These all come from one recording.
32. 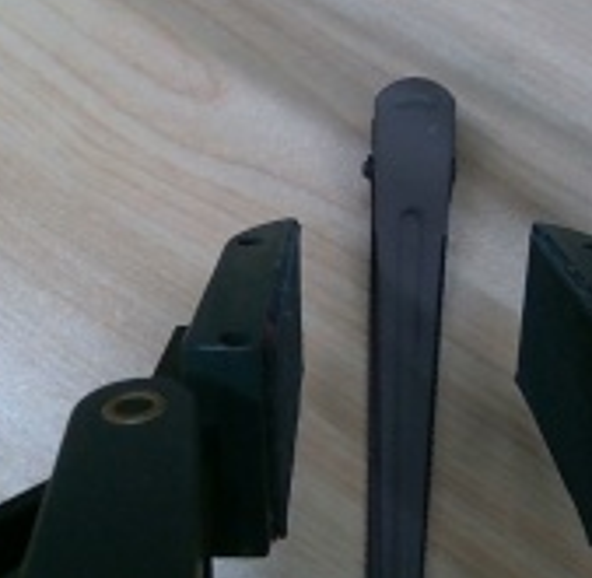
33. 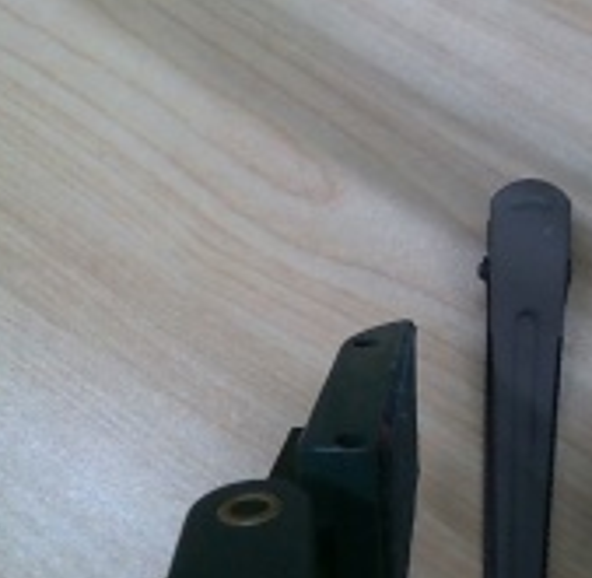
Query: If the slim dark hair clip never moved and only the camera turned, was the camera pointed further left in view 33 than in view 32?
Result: yes
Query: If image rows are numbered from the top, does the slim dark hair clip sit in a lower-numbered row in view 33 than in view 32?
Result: no
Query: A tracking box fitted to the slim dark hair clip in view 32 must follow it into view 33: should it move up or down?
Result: down
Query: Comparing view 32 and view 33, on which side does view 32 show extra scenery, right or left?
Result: right
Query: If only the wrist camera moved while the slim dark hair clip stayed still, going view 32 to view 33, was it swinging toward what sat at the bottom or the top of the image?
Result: the top
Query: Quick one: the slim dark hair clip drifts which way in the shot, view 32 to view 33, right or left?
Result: right
